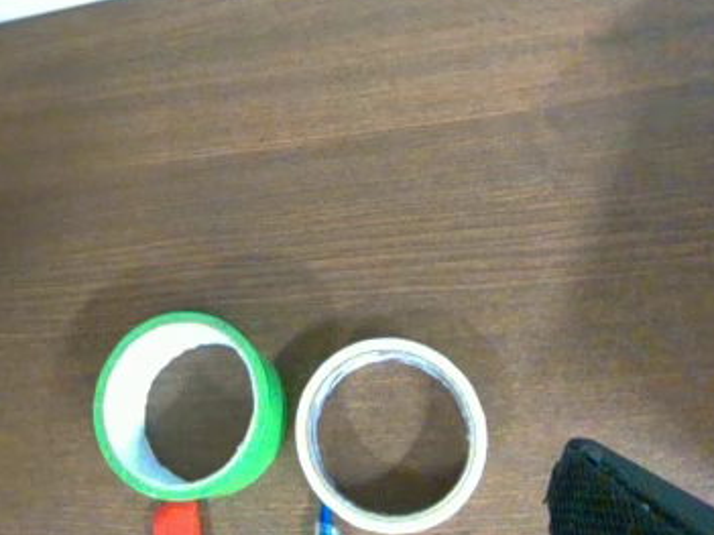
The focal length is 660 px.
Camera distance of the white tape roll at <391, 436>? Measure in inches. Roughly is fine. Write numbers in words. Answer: fourteen inches
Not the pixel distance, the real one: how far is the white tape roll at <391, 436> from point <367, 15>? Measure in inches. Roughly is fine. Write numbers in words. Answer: eleven inches
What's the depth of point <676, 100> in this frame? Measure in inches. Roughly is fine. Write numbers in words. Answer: fifteen inches
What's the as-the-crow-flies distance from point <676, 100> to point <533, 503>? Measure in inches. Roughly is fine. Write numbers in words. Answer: nine inches
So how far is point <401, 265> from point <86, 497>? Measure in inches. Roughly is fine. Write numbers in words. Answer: nine inches
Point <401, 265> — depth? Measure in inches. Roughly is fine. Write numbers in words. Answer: fifteen inches
